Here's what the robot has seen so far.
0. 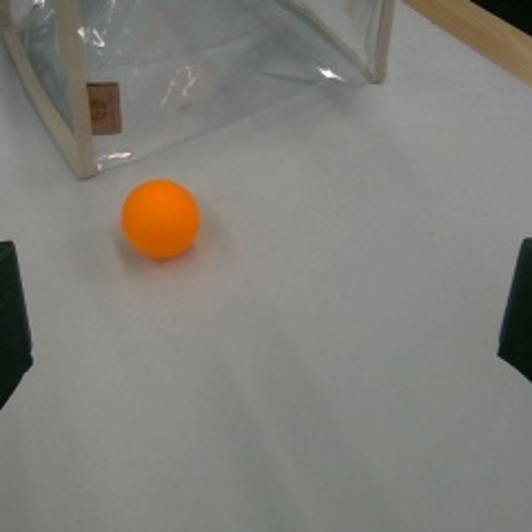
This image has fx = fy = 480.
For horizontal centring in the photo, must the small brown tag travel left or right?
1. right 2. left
1. right
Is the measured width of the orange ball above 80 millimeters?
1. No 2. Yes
1. No
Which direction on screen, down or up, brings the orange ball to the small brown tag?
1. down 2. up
2. up
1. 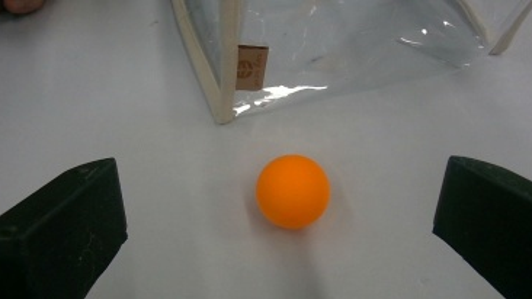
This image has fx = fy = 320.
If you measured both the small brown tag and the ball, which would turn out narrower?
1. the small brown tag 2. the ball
1. the small brown tag
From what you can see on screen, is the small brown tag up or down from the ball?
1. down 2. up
2. up
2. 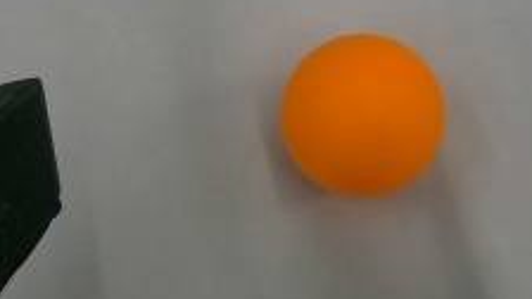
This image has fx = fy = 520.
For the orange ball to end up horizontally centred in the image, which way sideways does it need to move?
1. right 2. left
2. left
